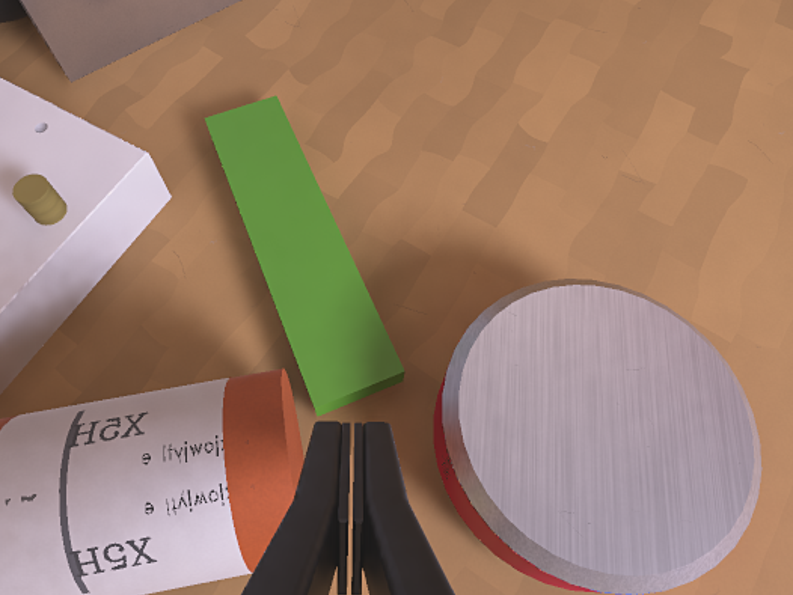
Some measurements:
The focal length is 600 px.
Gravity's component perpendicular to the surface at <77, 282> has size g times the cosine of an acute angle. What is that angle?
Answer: 90°
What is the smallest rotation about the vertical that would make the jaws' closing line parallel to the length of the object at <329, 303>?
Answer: 67°
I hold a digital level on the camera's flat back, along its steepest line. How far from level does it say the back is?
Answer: 24°
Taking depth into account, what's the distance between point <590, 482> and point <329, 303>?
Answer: 9.5 centimetres
